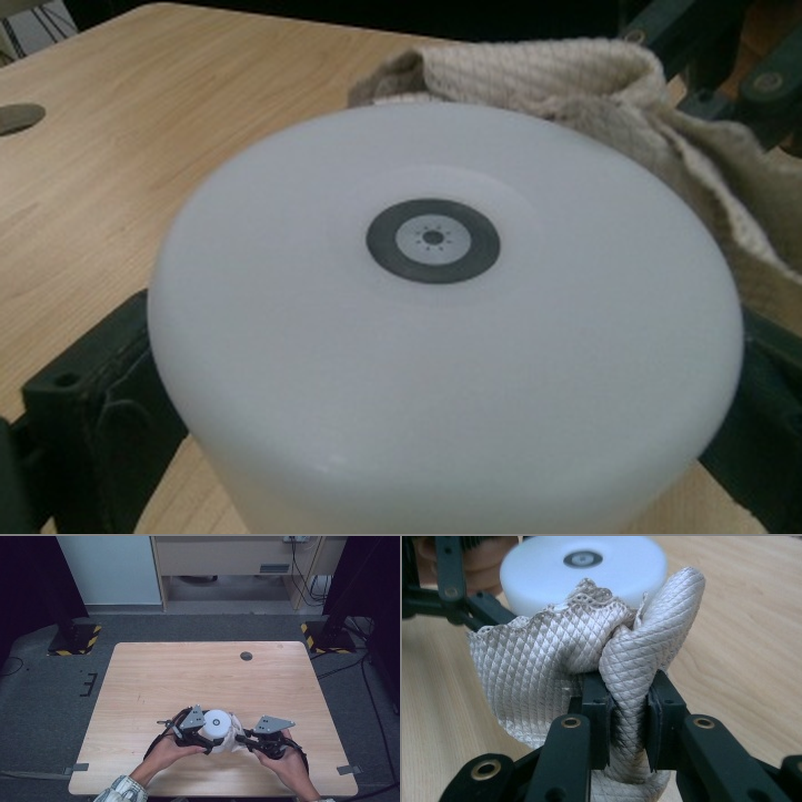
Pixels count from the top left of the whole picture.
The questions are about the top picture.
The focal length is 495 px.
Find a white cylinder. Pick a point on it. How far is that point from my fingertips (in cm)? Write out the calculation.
Where the fingertips would meet: at (408, 305), depth: about 11.4 cm
White cylinder: at (439, 330), depth: about 5.7 cm
Forward = object depth - fingertip depth = 5.7 - 11.4 = -5.7 cm
Right of the fingertips: about -0.1 cm
Down from the fingertips: about -0.1 cm
Distance = sqrt(forward^2 + right^2 + down^2) = sqrt((-5.7)^2 + (-0.1)^2 + (-0.1)^2) = 5.7 cm
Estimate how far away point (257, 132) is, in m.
0.329
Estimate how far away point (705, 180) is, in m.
0.094
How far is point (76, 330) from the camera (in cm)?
21.4
